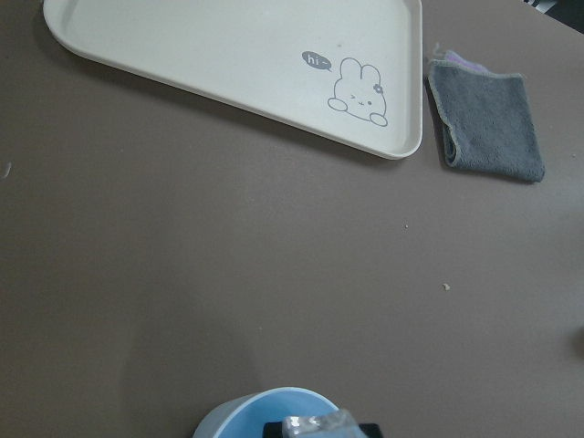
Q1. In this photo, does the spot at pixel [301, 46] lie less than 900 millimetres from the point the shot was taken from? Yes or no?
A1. Yes

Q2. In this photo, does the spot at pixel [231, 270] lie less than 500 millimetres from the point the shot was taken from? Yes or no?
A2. Yes

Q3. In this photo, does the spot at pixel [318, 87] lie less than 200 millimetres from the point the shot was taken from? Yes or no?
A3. No

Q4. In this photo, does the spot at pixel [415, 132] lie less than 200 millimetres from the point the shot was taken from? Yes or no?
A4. No

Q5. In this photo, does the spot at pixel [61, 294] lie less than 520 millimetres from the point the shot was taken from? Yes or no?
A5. Yes

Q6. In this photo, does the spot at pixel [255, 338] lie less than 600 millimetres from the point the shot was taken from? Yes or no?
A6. Yes

